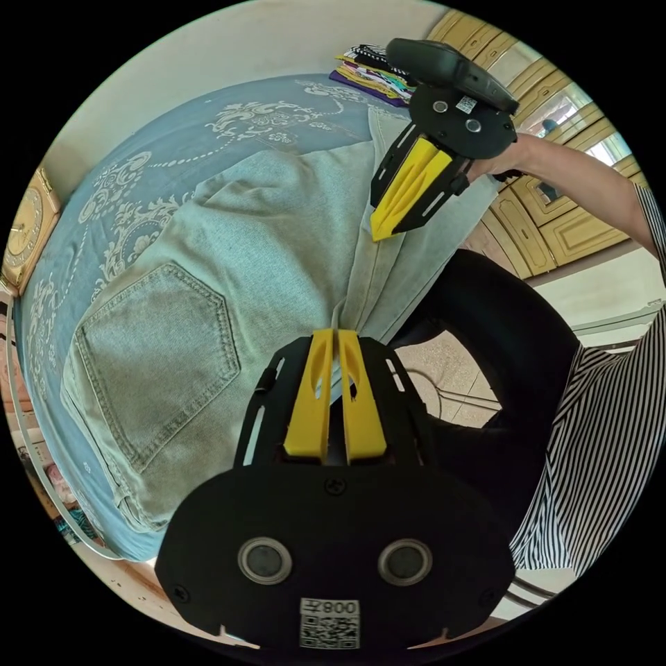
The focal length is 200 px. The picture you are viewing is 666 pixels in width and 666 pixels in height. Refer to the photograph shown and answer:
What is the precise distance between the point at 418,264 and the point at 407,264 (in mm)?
20

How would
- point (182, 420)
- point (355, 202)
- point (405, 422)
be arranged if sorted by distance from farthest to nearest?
point (355, 202)
point (182, 420)
point (405, 422)

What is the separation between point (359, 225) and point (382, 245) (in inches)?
2.15

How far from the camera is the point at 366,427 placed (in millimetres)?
68

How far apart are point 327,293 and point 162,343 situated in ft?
0.579

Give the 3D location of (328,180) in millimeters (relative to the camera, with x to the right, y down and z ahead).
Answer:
(-9, -229, 230)

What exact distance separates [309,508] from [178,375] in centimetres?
18.0

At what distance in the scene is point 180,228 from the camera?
0.152 metres

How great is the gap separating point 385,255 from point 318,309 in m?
0.104

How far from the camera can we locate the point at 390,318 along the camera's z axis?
0.218 m

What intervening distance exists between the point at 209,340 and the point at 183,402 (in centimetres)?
6.6

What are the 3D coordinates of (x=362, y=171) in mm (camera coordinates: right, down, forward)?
(45, -266, 243)

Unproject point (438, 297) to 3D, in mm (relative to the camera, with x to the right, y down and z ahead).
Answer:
(174, -68, 297)

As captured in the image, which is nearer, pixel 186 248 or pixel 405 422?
pixel 405 422

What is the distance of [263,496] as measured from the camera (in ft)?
0.140

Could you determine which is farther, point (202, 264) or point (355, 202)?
point (355, 202)

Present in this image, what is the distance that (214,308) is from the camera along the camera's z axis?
173 mm

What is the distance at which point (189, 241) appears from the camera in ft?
0.511

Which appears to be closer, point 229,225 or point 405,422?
point 405,422

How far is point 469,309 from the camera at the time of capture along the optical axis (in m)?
0.263

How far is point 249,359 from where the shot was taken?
175 millimetres

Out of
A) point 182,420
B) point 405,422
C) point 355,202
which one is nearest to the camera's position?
point 405,422

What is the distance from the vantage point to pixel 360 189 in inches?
9.49
